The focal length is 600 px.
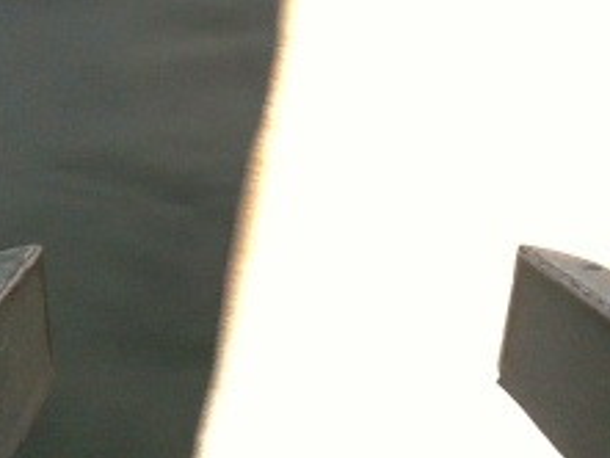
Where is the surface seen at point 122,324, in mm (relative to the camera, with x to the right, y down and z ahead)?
(-47, 25, 150)

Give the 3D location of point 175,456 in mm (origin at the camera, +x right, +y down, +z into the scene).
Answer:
(-31, 54, 137)

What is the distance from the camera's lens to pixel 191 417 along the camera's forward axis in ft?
0.467

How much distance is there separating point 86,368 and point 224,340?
1.40 inches

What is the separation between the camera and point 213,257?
16.5 cm

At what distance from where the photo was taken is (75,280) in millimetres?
154

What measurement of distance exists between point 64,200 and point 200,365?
0.063 meters

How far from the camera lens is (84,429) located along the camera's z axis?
136mm

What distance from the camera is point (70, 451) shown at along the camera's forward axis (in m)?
0.133

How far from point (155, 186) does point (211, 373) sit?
5.8 cm

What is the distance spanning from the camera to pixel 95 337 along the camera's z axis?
0.483 feet

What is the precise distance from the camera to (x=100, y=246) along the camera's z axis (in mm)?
160

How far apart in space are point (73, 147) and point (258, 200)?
5.8 cm

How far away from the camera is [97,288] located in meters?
0.154

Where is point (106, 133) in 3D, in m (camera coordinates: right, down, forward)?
(-0.061, -0.029, 0.177)

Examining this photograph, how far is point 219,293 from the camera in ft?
0.525
